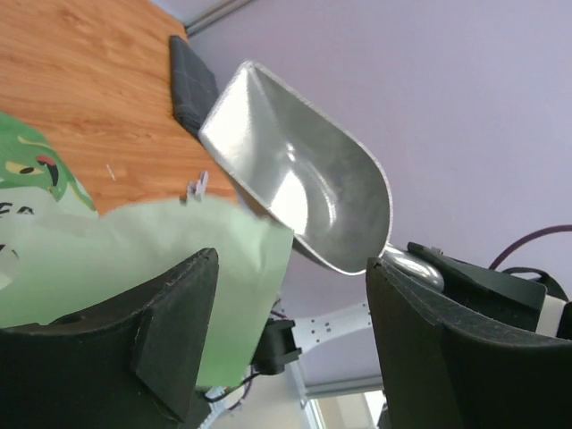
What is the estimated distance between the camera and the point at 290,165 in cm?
22.4

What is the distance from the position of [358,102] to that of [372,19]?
7.46 inches

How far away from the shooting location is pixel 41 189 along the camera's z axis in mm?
284

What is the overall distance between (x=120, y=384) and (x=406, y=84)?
84.8cm

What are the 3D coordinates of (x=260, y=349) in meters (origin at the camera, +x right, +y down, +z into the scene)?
(-0.051, 0.214, 0.567)

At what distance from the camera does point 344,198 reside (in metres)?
0.239

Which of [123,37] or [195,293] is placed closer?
[195,293]

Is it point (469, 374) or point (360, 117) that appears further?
point (360, 117)

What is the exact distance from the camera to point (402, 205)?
0.813m

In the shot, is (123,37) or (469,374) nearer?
(469,374)

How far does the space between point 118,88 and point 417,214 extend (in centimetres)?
66.3

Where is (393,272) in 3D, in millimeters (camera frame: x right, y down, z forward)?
(36, 19, 122)

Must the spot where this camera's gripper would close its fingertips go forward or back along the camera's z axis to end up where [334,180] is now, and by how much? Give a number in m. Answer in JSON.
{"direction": "forward", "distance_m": 0.086}

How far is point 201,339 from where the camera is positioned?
0.129 meters

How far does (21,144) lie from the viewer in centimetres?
30.9

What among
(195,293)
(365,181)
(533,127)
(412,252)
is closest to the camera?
(195,293)

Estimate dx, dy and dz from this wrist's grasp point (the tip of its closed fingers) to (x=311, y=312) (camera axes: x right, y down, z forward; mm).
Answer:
(53, 229, 765)

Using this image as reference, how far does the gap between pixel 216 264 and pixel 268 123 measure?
0.093 meters

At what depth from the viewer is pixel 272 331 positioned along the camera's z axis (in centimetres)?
57.2

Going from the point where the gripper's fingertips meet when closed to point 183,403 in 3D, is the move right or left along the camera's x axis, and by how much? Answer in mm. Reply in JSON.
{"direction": "left", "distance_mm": 33}

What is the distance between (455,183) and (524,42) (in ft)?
1.026

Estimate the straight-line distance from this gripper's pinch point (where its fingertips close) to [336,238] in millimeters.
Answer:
90

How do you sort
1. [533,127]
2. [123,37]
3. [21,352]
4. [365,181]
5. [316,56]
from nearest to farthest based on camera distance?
[21,352] < [365,181] < [123,37] < [533,127] < [316,56]

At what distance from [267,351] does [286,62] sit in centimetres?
68.4

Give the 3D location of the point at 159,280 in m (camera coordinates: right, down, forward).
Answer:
(-0.040, 0.019, 0.106)

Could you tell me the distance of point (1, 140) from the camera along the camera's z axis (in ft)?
0.961

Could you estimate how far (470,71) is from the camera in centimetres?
74.4
